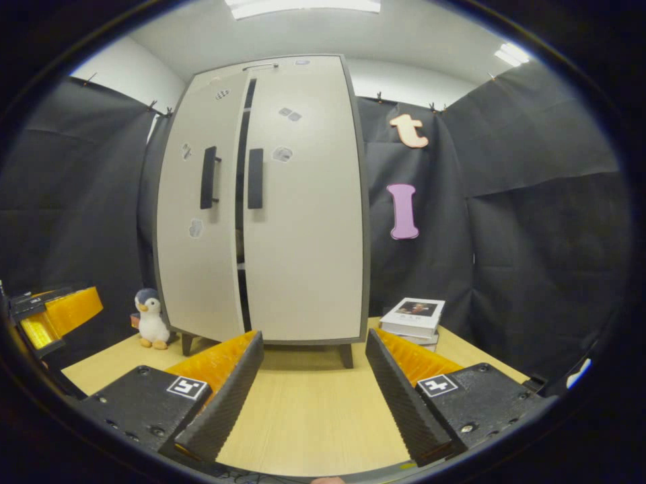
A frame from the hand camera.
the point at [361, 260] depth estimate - 46 cm
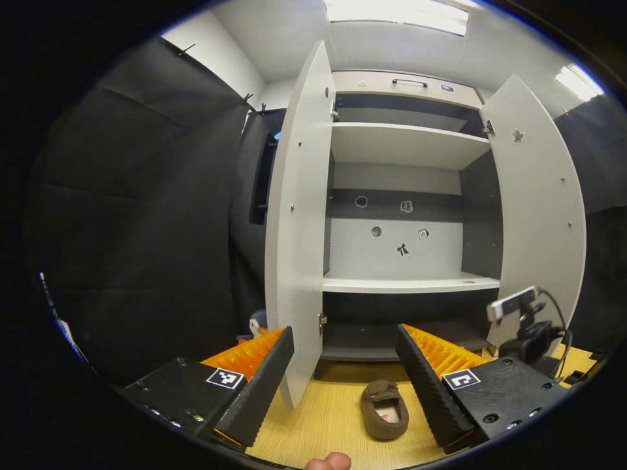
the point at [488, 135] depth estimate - 36 cm
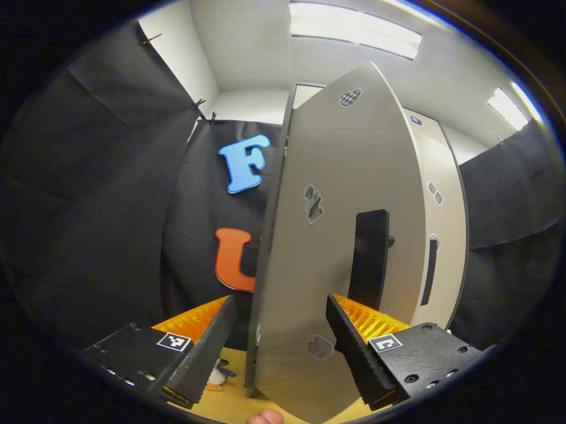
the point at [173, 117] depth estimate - 64 cm
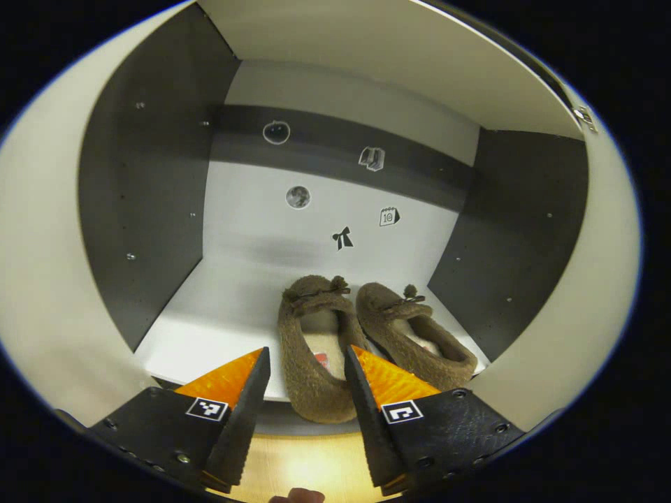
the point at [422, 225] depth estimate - 41 cm
